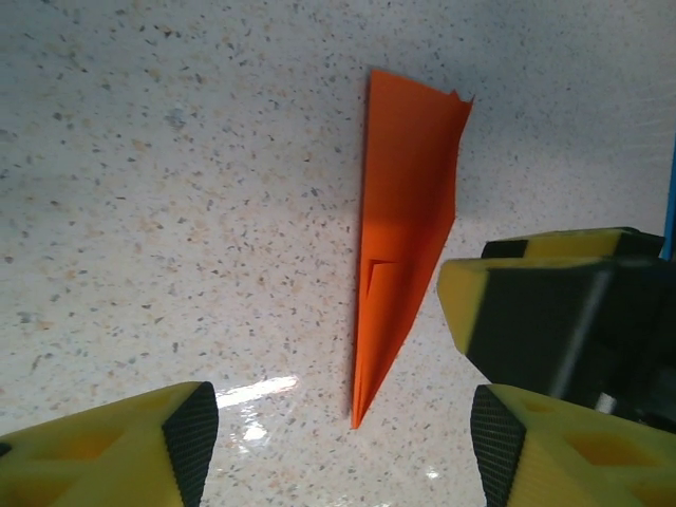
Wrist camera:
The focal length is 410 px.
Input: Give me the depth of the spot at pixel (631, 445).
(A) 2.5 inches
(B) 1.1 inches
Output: A
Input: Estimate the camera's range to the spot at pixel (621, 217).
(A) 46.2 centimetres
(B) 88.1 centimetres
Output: A
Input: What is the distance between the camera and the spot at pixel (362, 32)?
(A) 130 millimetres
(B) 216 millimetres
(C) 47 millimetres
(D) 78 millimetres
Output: B
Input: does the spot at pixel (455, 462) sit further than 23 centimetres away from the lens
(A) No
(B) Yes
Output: B
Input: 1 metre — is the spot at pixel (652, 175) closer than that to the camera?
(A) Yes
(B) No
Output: A
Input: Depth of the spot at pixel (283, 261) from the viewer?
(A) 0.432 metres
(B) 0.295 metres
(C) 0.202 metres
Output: C
